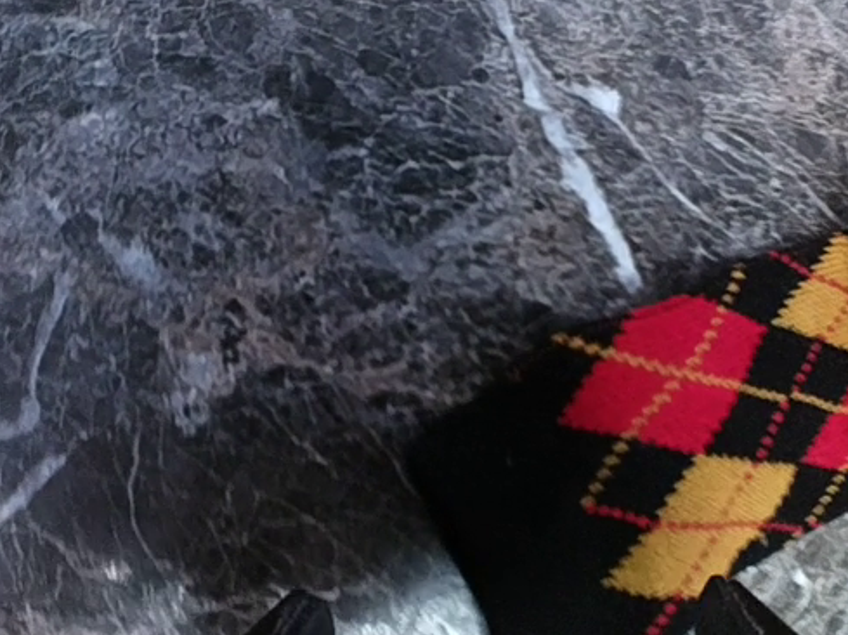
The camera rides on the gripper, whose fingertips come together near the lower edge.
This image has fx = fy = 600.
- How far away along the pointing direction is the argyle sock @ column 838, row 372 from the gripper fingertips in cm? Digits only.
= 5.8
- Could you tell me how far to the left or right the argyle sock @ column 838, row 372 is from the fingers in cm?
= 8.6 right
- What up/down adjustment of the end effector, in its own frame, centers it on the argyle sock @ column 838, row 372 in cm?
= 1.1 up
